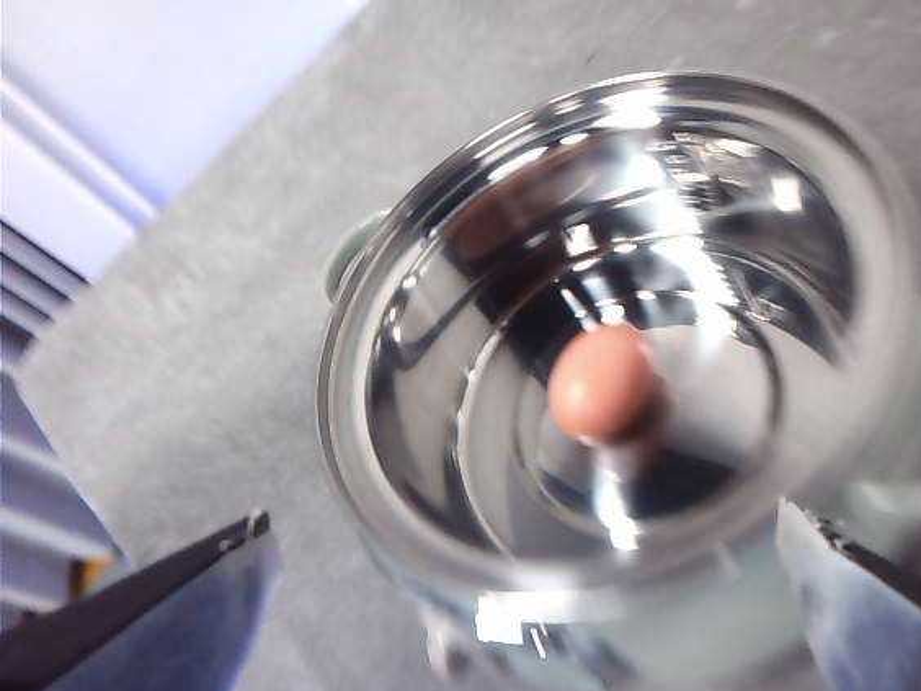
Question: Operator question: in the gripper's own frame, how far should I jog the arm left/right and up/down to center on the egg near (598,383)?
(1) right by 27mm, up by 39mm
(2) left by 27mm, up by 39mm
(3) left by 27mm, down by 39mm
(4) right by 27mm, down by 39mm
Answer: 4

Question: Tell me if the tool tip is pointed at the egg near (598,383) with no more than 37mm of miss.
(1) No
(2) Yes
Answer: 1

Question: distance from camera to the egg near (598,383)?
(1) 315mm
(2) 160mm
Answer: 1

